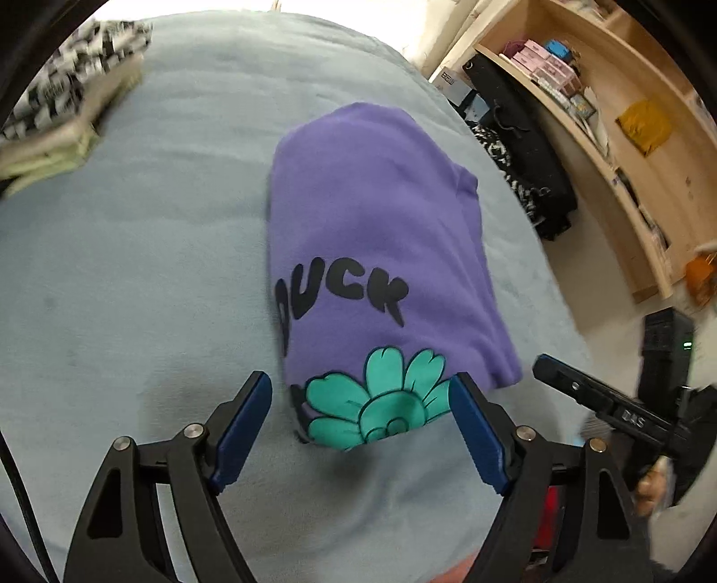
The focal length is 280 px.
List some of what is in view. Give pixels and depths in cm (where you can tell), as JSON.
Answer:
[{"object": "folded purple sweatshirt", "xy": [377, 233], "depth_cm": 17.7}, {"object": "light blue bed cover", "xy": [135, 269], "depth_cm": 16.5}, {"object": "wooden shelf", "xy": [610, 123]}]

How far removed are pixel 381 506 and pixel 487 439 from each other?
14.8cm

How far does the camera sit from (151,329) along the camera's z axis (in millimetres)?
160

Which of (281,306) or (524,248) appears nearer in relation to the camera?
(281,306)

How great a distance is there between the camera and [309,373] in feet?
0.52

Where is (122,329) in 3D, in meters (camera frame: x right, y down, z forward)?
(-0.172, 0.018, 0.148)

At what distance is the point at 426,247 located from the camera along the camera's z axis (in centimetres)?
18.8

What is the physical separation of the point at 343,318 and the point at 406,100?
0.62 m

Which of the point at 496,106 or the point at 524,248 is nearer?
the point at 524,248

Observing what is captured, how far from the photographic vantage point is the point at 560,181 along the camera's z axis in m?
0.74

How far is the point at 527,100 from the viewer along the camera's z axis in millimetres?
776

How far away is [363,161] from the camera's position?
19.3 cm

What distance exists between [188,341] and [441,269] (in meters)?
0.19

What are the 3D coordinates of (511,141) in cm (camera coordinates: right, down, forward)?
(61.9, -64.9, 84.0)

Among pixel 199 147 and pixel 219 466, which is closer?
pixel 219 466

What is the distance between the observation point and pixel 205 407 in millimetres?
158

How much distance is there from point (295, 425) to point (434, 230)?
175 millimetres

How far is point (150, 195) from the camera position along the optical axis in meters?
0.19
